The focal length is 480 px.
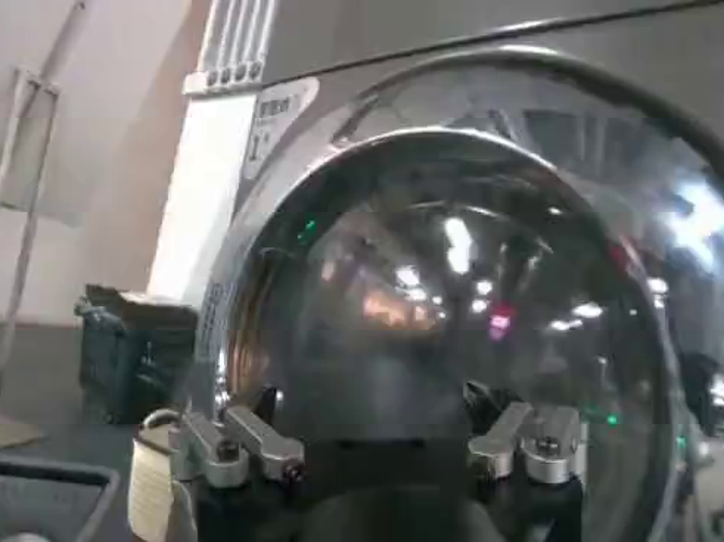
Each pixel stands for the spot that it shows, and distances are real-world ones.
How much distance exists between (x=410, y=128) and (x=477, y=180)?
72mm

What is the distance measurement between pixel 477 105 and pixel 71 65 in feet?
4.845

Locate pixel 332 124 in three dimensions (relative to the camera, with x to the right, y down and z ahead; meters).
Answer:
(-0.028, -0.139, 0.457)

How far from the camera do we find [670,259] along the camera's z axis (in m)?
0.293

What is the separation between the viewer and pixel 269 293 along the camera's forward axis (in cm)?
49.5

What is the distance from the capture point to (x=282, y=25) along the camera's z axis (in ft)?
1.922

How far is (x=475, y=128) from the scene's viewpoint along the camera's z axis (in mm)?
375

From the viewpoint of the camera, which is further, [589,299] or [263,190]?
[263,190]

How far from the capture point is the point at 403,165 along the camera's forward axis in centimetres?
42.1

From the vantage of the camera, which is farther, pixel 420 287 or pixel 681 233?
pixel 420 287

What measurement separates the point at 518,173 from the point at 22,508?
915 millimetres

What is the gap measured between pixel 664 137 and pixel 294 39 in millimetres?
421

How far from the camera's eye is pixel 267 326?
49.7 centimetres

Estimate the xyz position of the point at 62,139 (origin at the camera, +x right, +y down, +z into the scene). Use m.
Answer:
(-0.939, -0.413, 1.473)

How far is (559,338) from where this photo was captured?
353mm

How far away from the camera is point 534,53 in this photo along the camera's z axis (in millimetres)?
369

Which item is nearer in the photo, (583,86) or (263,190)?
(583,86)

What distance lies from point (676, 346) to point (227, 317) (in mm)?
378

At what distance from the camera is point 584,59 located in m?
0.358

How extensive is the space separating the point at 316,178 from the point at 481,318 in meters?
0.198

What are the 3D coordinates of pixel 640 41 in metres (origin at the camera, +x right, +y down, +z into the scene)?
(0.195, -0.160, 0.340)
